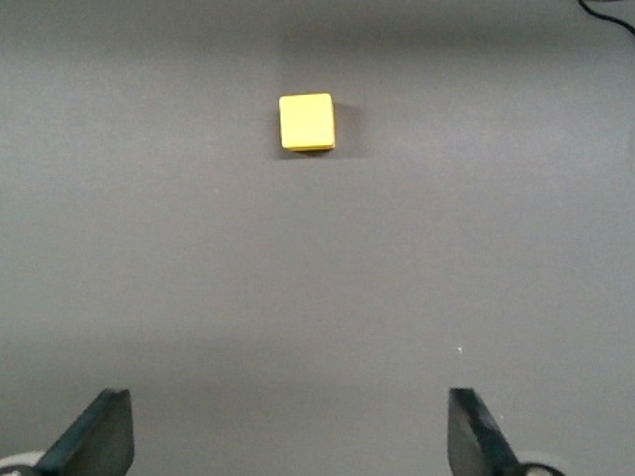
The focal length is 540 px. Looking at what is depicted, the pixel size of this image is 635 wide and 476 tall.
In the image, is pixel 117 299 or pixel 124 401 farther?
pixel 117 299

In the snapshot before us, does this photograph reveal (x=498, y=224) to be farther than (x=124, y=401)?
Yes

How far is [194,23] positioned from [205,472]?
48.8 centimetres

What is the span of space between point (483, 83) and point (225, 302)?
35.5 cm

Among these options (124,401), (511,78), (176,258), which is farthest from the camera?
(176,258)

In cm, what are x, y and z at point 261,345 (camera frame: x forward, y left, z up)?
(58.5, 6.0, -11.5)

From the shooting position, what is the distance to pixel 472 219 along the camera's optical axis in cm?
55.9

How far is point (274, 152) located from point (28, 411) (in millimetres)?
402

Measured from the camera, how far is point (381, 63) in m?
0.554

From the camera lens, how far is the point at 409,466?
1.914 feet

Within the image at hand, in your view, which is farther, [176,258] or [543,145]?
[176,258]

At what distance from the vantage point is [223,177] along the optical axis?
575 mm

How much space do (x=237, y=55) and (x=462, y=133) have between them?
249mm

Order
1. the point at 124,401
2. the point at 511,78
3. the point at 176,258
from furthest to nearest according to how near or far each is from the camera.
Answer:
the point at 176,258
the point at 511,78
the point at 124,401

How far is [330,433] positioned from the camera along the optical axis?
587 millimetres

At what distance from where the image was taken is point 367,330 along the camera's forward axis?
575 mm

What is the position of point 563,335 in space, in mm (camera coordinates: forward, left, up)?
(562, -254, -101)

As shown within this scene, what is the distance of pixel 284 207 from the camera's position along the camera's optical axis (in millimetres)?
572

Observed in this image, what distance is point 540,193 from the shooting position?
553 mm

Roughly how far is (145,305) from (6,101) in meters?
0.274

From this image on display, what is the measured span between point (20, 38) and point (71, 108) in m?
0.097

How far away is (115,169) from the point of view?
583 mm

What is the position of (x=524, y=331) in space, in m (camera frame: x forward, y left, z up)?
(0.564, -0.214, -0.097)
